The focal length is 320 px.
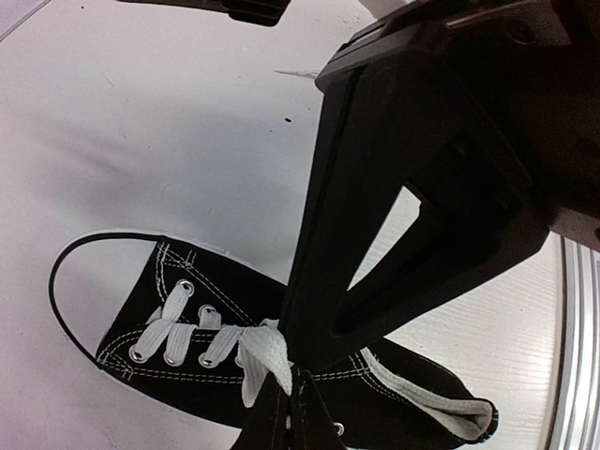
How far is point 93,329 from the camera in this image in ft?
0.412

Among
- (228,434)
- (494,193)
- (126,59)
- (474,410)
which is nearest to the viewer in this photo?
(494,193)

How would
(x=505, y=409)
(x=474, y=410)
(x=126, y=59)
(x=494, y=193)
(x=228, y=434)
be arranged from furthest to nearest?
(x=126, y=59)
(x=505, y=409)
(x=228, y=434)
(x=474, y=410)
(x=494, y=193)

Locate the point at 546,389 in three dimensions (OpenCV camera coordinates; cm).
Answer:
(21.7, 14.5, 18.5)

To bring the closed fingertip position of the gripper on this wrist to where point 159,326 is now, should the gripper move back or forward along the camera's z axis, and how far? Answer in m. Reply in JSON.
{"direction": "forward", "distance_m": 0.033}

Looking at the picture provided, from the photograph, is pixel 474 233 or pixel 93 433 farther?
pixel 93 433

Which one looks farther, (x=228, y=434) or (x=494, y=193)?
(x=228, y=434)

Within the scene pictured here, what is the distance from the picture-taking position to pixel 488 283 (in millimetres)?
217

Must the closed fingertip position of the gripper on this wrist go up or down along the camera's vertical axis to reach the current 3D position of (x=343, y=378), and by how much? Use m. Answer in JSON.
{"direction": "down", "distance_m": 0.022}

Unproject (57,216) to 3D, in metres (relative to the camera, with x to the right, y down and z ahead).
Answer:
(-0.163, -0.002, 0.181)

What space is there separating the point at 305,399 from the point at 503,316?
0.215 m

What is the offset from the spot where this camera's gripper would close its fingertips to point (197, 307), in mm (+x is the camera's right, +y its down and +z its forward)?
(-46, -9, 53)

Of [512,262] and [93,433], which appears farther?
[93,433]

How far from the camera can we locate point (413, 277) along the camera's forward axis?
8.5cm

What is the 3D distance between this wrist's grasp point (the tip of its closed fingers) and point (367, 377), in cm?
6.0

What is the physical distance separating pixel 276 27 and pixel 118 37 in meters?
0.169

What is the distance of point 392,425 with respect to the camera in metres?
0.133

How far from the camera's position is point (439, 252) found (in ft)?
0.277

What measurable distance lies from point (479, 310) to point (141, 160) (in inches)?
10.77

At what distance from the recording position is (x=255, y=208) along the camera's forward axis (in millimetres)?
209

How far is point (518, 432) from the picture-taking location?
16.7cm

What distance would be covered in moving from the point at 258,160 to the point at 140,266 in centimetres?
11.5

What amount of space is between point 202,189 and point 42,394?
17.5 centimetres

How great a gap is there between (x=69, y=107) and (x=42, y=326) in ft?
0.597

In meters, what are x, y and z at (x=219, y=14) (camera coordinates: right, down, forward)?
(-0.080, -0.227, 0.299)

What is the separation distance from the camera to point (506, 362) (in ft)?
0.628

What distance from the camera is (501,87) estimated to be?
4.6cm
